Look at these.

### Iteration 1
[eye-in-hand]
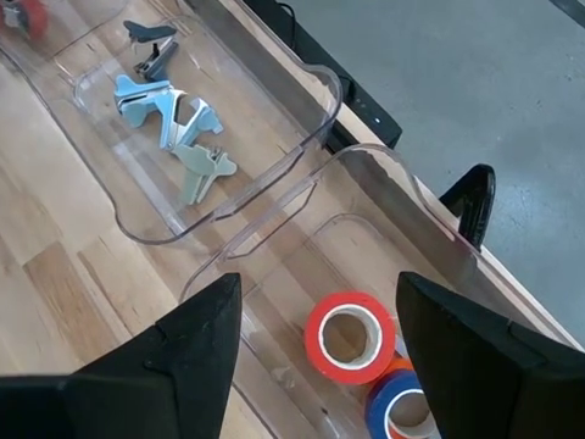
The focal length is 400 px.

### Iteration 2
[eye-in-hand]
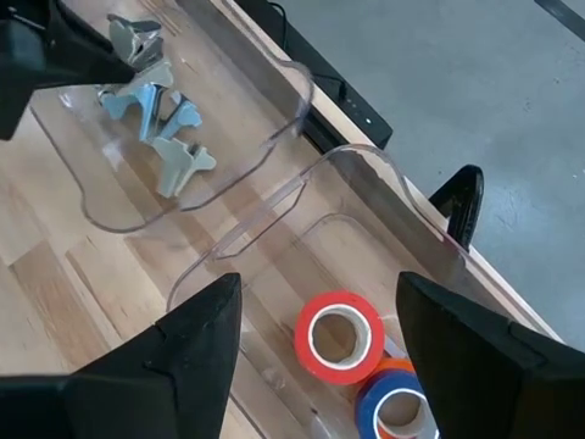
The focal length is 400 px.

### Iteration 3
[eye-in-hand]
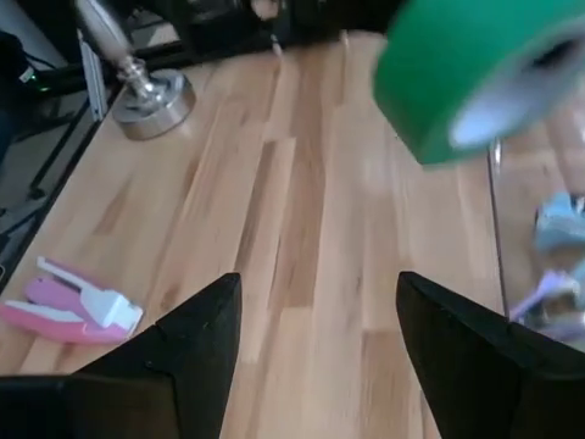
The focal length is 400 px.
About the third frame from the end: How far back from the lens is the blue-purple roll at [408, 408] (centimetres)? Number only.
28.7
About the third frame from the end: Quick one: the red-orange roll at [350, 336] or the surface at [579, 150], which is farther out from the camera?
surface at [579, 150]
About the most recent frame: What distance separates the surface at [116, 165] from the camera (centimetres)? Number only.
57.7
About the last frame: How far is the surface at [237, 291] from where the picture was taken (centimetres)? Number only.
9.6
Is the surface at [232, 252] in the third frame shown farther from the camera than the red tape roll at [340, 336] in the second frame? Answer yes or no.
Yes.
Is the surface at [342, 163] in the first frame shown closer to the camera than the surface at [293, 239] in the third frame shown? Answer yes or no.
Yes.
